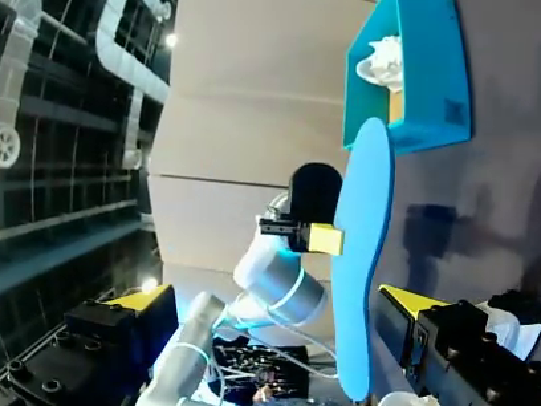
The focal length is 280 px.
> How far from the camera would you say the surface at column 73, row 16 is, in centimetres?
294.8 centimetres
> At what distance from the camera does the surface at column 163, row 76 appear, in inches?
216.4 inches
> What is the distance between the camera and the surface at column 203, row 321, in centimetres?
68.7 centimetres
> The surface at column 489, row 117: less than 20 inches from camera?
yes
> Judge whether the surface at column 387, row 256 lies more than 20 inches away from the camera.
yes
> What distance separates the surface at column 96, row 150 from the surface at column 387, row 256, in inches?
220.3 inches
